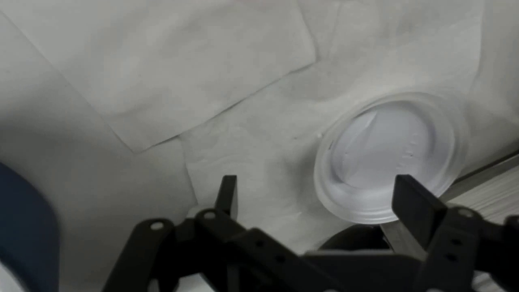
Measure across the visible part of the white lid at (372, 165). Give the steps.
Physical size ≈ 10.2 cm
Edge pixels: (318, 195), (462, 116)
Size in pixels = sqrt((462 - 318)^2 + (195 - 116)^2) = 164 px
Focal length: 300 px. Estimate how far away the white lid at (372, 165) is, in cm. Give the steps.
Distance from the camera = focal length * physical size / size in pixels = 300 * 10.2 / 164 = 18.7 cm
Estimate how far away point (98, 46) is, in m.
0.15
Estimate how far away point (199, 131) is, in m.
0.18
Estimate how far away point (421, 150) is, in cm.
19.1
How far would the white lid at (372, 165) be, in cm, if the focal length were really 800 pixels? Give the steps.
Distance from the camera = focal length * physical size / size in pixels = 800 * 10.2 / 164 = 49.8 cm
